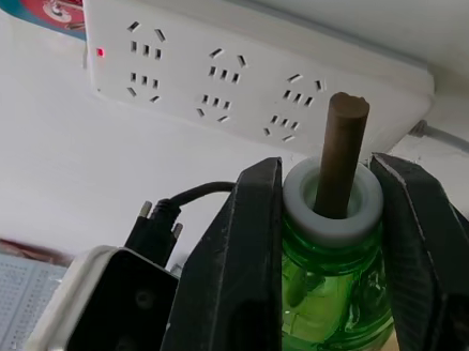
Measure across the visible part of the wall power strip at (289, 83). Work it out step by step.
True size ≈ 18.1 cm
Opposite edges: (85, 19), (415, 124)
Size in the image = sqrt((415 - 85)^2 + (124 - 19)^2) = 346 px
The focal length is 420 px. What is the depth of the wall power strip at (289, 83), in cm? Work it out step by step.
Depth = focal length * true size / size in the image = 420 * 18.1 / 346 = 22.0 cm
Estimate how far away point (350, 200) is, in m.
0.086
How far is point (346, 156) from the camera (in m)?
0.077
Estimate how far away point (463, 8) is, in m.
0.200
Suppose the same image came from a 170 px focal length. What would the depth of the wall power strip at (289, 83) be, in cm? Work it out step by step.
Depth = focal length * true size / size in the image = 170 * 18.1 / 346 = 8.9 cm
